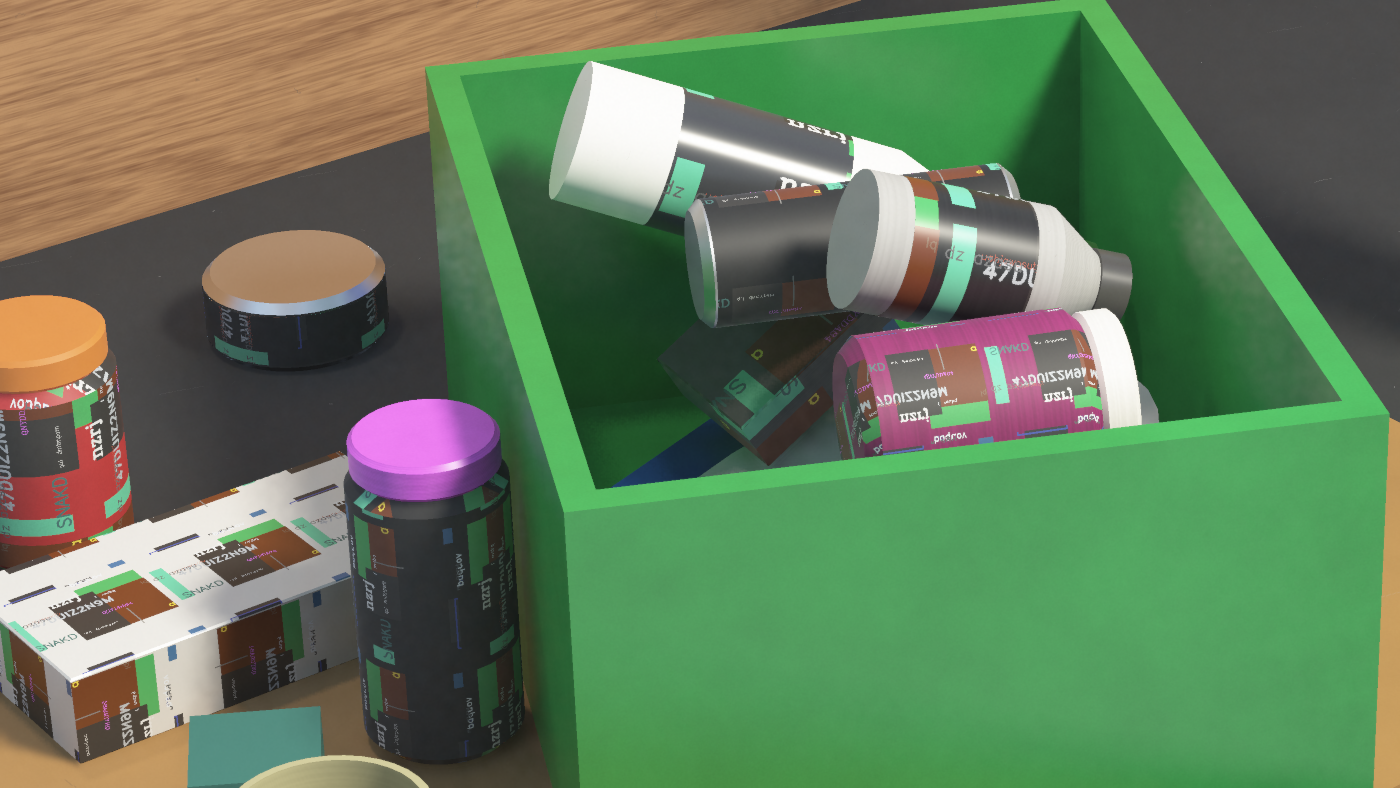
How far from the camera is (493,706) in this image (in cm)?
167.7

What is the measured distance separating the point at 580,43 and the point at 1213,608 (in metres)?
0.766

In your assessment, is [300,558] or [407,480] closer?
[407,480]

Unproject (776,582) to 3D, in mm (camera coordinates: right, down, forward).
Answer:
(27, 67, 1543)

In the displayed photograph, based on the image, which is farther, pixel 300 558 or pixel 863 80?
pixel 863 80

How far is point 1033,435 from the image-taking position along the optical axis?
5.407 ft

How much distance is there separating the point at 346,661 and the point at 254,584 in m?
0.051

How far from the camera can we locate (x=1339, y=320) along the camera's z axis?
1.998 m

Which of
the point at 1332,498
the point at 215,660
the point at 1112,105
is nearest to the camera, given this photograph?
the point at 1332,498

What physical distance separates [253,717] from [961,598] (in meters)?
0.276

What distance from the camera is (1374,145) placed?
7.105 feet

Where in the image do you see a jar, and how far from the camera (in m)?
(434, 581), 1.642 m

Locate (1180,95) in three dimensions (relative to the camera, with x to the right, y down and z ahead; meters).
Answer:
(0.247, -0.153, 2.228)

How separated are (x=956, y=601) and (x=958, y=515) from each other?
3.5 cm

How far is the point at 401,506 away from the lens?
1.631m

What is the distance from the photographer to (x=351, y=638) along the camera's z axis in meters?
1.753

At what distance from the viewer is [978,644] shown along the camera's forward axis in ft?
5.150

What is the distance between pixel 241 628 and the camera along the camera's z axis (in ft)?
5.637

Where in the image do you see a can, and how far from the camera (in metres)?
(295,300), 1.977 metres
